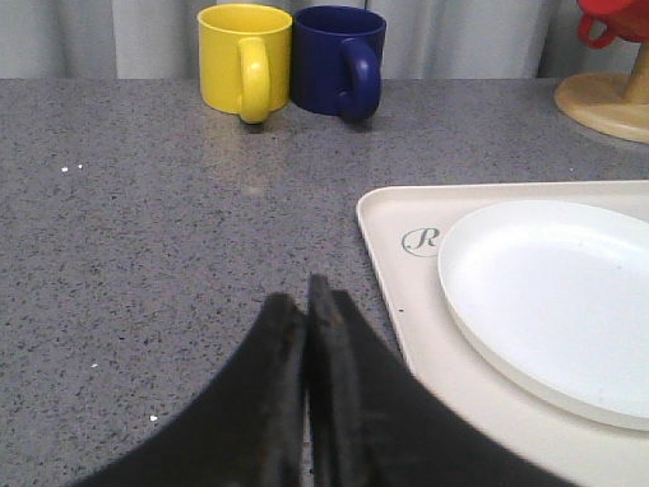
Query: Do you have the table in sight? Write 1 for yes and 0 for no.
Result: 1
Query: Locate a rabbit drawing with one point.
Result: I can't spot any rabbit drawing.
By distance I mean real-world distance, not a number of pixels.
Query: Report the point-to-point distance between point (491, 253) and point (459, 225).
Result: around 2.9 centimetres
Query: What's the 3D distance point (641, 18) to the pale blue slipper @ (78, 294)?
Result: I can't find the pale blue slipper in this picture.
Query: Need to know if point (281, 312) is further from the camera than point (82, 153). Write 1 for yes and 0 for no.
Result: 0
